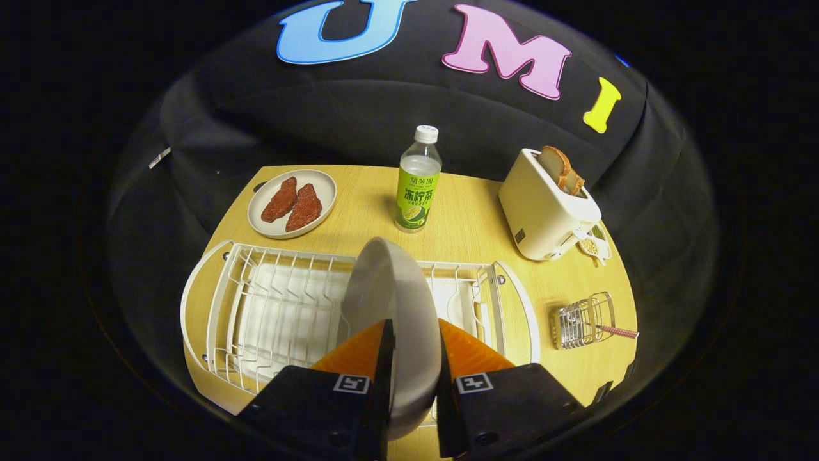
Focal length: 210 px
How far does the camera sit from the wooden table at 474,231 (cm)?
39.4 cm
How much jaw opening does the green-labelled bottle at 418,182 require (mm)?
57 mm
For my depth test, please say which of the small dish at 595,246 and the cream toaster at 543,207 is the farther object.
the small dish
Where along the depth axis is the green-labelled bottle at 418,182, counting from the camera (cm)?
28.3 cm
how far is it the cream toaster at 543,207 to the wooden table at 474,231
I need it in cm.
14.3 cm
